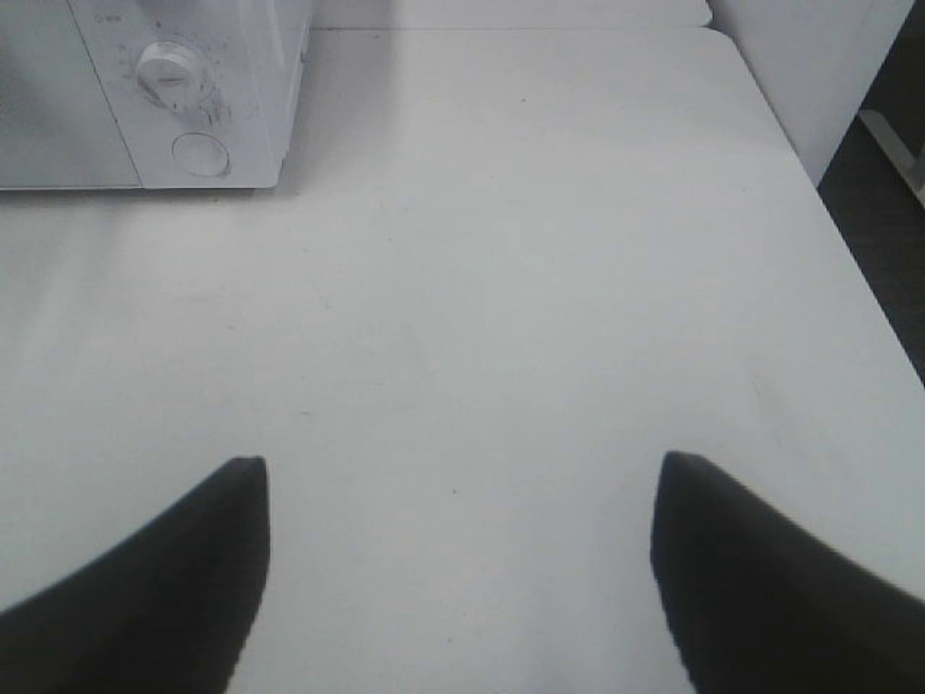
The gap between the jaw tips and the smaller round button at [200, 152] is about 42.4cm.
